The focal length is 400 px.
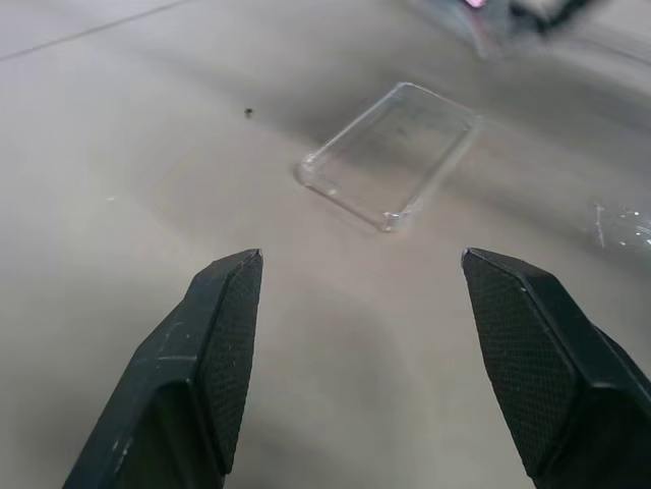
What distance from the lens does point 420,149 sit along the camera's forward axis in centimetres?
21.8

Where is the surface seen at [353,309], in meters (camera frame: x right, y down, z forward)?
(0.010, 0.021, 0.137)

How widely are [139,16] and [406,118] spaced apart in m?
0.188

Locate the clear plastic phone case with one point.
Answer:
(393, 153)

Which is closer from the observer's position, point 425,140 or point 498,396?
point 498,396

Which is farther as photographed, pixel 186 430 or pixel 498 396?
pixel 498 396

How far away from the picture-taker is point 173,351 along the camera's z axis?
6.1 cm

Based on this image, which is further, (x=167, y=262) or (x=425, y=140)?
(x=425, y=140)

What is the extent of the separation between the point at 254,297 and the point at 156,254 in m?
0.071

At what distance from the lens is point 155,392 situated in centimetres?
5.6

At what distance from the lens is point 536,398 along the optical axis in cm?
6.7

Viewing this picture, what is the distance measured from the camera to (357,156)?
20.7 cm

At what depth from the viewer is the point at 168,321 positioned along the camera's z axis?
67 millimetres

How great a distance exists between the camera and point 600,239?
192 mm

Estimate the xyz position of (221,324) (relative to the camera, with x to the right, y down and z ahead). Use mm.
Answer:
(-18, 13, 68)

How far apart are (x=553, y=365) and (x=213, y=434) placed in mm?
55

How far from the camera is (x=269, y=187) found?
18.5cm

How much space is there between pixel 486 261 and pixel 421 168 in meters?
0.131
